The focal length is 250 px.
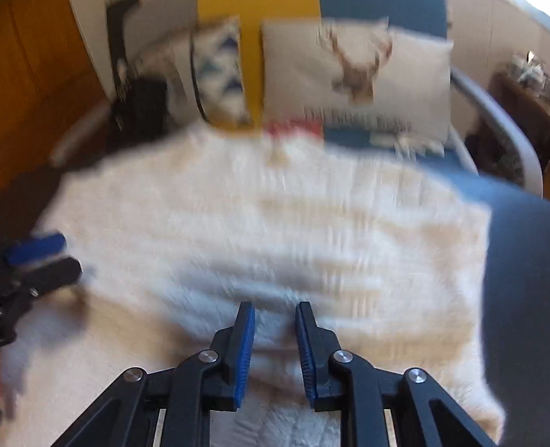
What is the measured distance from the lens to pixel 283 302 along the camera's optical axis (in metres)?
0.127

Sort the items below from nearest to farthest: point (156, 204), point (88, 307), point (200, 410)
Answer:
point (200, 410) → point (88, 307) → point (156, 204)

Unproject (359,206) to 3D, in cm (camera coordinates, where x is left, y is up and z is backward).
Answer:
(-5.8, 1.2, -16.2)

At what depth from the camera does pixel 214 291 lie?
136mm

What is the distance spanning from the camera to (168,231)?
164mm

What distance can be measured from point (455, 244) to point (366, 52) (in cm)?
54.4

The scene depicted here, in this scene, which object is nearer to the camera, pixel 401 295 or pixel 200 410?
pixel 200 410

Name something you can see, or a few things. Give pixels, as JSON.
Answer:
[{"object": "dark seat", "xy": [542, 283]}]

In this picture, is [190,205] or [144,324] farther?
[190,205]

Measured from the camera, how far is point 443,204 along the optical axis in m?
0.150

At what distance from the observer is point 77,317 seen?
0.432ft

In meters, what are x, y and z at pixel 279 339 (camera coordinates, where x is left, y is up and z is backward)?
(-0.002, -0.061, -0.119)

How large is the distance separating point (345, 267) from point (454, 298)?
2.69 inches

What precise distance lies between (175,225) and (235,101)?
57.5cm

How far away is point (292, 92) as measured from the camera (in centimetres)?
55.0

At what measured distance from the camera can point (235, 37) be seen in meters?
0.521

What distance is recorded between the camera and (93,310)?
135 millimetres

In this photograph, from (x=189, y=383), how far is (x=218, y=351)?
0.065 feet
